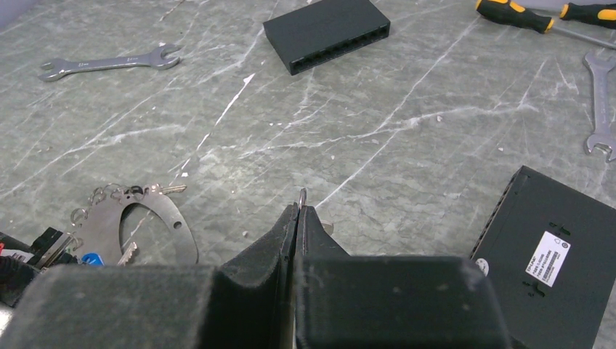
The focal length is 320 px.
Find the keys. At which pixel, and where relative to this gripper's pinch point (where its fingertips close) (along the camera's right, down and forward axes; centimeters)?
(168,189), offset (-16.5, 0.1, 22.1)

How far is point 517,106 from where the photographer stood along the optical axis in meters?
0.39

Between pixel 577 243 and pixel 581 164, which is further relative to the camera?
pixel 581 164

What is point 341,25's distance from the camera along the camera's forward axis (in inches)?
17.63

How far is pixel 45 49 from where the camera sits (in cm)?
52.6

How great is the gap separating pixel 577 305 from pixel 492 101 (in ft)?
0.79

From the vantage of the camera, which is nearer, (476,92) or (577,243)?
(577,243)

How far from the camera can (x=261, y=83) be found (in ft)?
1.45

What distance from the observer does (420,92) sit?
1.340ft

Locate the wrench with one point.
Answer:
(110, 65)

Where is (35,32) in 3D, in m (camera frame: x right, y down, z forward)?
(-0.492, -0.249, 0.553)

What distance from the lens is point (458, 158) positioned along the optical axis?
1.171ft

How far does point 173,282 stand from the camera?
0.106 feet

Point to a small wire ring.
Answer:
(303, 193)

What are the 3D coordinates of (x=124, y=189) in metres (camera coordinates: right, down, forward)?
(-0.224, 0.019, 0.371)

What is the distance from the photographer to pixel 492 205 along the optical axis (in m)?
0.33

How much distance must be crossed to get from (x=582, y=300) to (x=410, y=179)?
17.6 cm

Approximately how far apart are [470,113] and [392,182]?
0.14m

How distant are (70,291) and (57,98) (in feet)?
1.89
